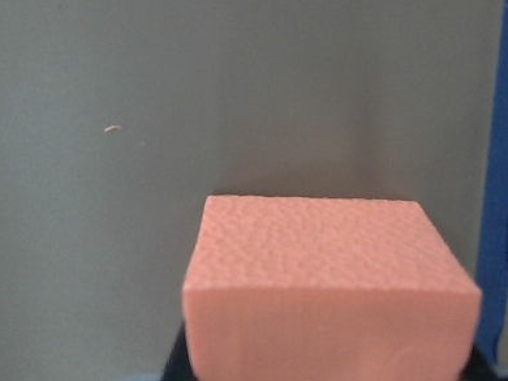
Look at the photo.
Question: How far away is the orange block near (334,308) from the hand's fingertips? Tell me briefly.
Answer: The straight-line distance between the gripper tips and the orange block near (334,308) is 0.049 meters.

